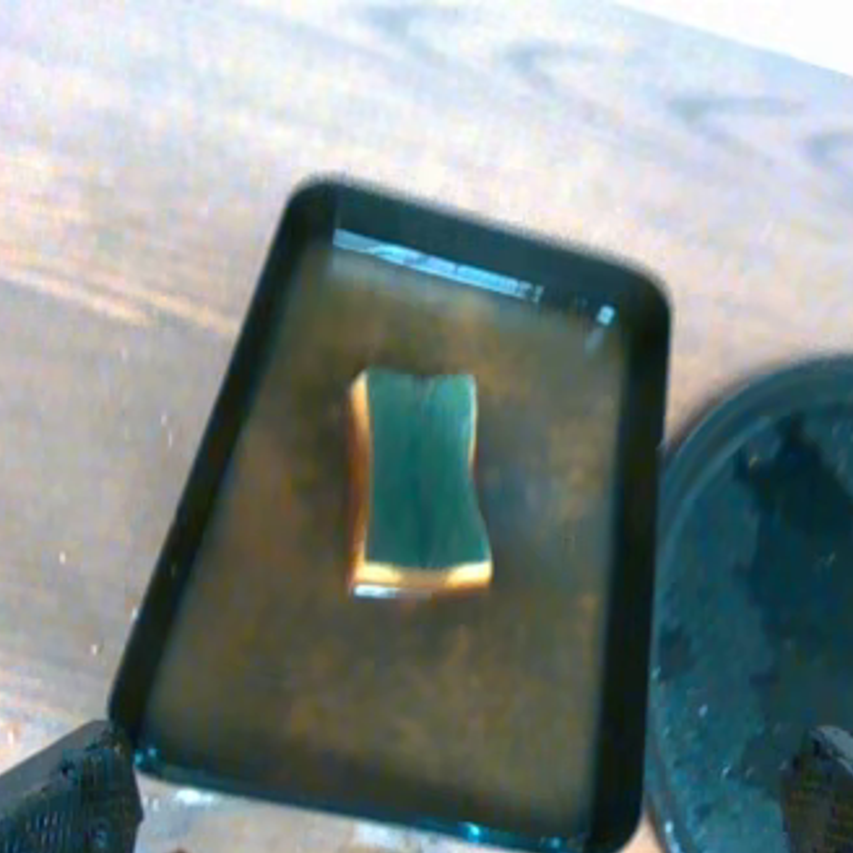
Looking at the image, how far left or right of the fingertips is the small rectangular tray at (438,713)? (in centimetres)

1 left

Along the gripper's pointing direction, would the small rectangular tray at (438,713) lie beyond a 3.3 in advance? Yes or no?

yes

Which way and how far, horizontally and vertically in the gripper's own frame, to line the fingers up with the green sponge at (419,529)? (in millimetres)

18 left, 96 down

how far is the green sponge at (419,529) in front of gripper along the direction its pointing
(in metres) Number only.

0.22

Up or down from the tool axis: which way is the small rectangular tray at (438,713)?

down

